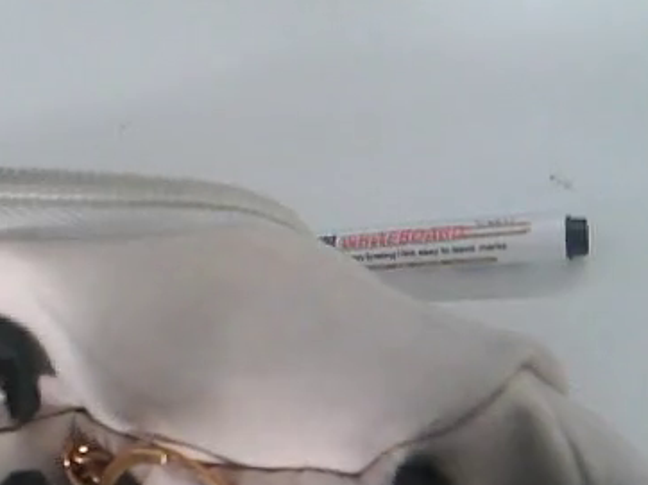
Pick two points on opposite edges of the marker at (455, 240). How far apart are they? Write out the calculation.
Actual size ≈ 1.5 cm
Opposite edges: (454, 220), (457, 265)
Size in pixels = √((457 - 454)² + (265 - 220)²) = 45 px
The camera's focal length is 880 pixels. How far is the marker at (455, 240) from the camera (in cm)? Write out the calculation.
Depth = focal length · actual size / size in pixels = 880 · 1.5 / 45 = 29.3 cm
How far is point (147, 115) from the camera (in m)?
0.383
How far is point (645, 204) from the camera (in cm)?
28.6
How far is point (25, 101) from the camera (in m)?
0.414
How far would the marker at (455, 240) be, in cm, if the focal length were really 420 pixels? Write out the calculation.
Depth = focal length · actual size / size in pixels = 420 · 1.5 / 45 = 14.0 cm
